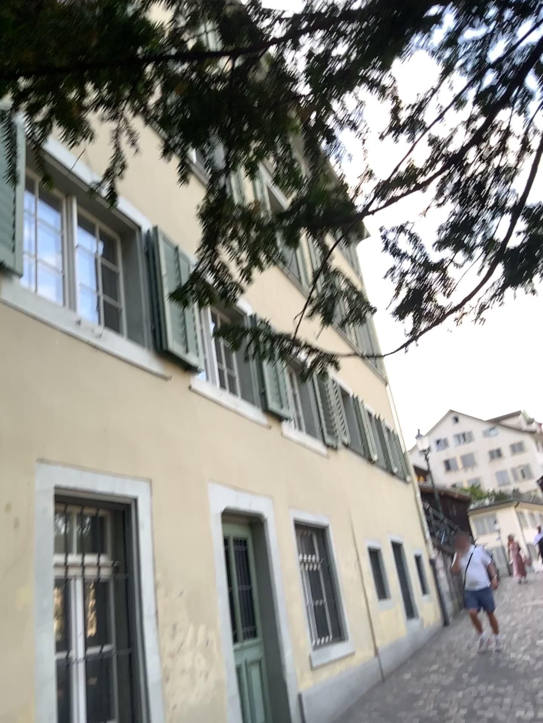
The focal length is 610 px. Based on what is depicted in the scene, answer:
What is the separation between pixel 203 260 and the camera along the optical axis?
1200mm

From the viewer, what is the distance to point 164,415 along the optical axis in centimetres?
494

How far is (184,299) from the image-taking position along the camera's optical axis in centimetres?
125

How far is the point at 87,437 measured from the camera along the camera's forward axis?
395cm

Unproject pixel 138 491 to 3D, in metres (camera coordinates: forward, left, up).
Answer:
(4.25, 0.94, -0.93)

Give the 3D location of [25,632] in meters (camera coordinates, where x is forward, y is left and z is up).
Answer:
(3.05, 1.25, -1.38)

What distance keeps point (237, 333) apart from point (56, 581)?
8.75ft

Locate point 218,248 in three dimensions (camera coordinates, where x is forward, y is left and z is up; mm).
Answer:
(1178, 107, 216)

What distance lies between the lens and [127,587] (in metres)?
4.06

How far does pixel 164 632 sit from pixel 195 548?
2.42ft

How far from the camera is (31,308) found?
3730 millimetres

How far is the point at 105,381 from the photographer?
4.28 m

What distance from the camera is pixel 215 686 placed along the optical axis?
4516mm

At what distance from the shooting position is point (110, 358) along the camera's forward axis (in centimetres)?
441
